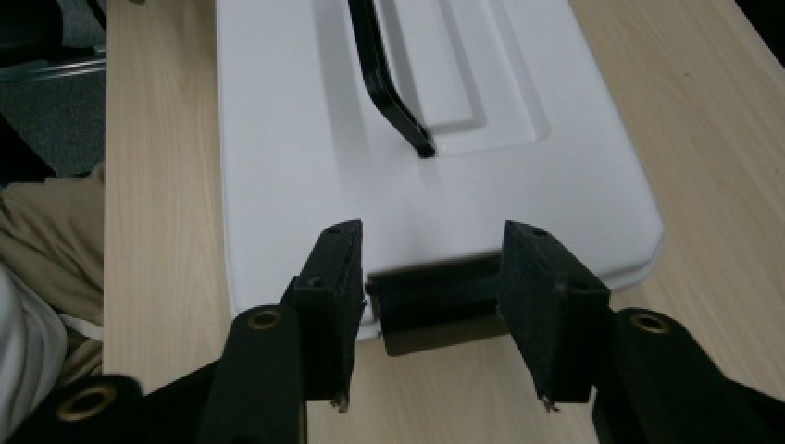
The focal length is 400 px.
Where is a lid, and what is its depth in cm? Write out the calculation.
Position in the image: (306, 139)
Endpoints: (221, 157), (625, 130)
Apparent size = sqrt((625 - 221)^2 + (157 - 130)^2) = 405 px
Physical size ≈ 17.6 cm
Depth = focal length * physical size / apparent size = 400 * 17.6 / 405 = 17.4 cm
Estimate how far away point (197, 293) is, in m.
0.30
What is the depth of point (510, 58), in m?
0.20
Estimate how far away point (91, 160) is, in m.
1.09
